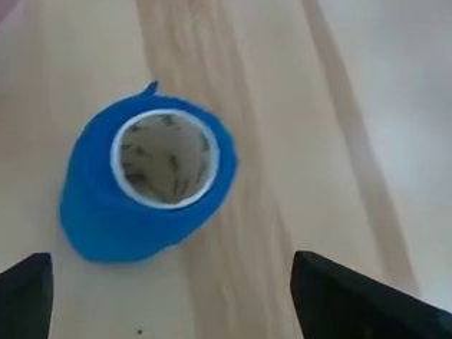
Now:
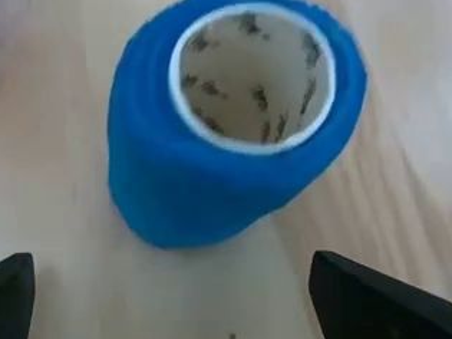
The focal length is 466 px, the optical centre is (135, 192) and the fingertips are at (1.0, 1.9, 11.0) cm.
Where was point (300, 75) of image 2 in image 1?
[197, 156]
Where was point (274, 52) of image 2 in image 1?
[182, 138]
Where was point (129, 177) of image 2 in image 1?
[77, 212]
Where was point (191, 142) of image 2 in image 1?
[121, 198]
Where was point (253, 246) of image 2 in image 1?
[158, 265]
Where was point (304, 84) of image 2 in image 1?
[199, 162]
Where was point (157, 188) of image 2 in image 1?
[96, 223]
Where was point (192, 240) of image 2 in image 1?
[117, 258]
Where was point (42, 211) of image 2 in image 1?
[6, 227]
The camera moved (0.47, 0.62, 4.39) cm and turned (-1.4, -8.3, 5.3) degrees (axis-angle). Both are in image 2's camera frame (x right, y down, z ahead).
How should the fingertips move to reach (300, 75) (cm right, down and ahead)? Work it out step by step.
In image 1: (197, 156)
Lens distortion: small
Corrected for the turn = (197, 156) rotated by (1.4, 8.3, -5.3) degrees = (263, 134)
Shift in y = 134 − 75 = 59 px
Pixels from centre = 134 − 192 = -58 px
Depth = (focal length × move down − pixels from centre × move ahead) / shift = (466 × 0.62 − (-58) × 4.39) / 59 = (288.92 − (-254.62)) / 59 = 543.54 / 59 = 9.2 cm
Right of the camera = (x − centre x) × depth / focal length = (300 − 135) × 9.2 / 466 = 3.3 cm
Down from the camera = (y − centre y) × depth / focal length = (75 − 192) × 9.2 / 466 = -2.3 cm
Offset = (right, down, depth) − fingertips = (3.3, -2.3, 9.2) − (1.0, 1.9, 11.0) = (2.3, -4.2, -1.8) cm
Between the fingers? no
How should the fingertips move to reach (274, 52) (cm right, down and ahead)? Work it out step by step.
In image 1: (182, 138)
Lens distortion: small
Corrected for the turn = (182, 138) rotated by (1.4, 8.3, -5.3) degrees = (246, 118)
Shift in y = 118 − 52 = 66 px
Pixels from centre = 118 − 192 = -74 px
Depth = (focal length × move down − pixels from centre × move ahead) / shift = (466 × 0.62 − (-74) × 4.39) / 66 = (288.92 − (-324.86)) / 66 = 613.78 / 66 = 9.3 cm
Right of the camera = (x − centre x) × depth / focal length = (274 − 135) × 9.3 / 466 = 2.8 cm
Down from the camera = (y − centre y) × depth / focal length = (52 − 192) × 9.3 / 466 = -2.8 cm
Offset = (right, down, depth) − fingertips = (2.8, -2.8, 9.3) − (1.0, 1.9, 11.0) = (1.8, -4.7, -1.7) cm
Between the fingers? no
